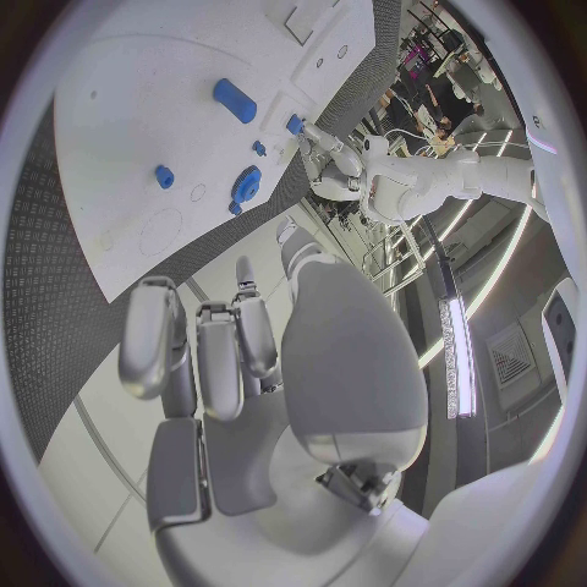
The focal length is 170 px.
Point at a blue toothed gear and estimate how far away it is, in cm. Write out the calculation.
Pixel: (247, 184)
Opposite edges: (235, 202), (258, 169)
Size in the image = sqrt((258 - 235)**2 + (202 - 169)**2) = 40 px
True size ~ 6.1 cm
Distance from the camera = focal length * true size / size in the image = 170 * 6.1 / 40 = 25.9 cm
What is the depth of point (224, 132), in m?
0.144
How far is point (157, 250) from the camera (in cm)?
18.2
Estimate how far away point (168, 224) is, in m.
0.171
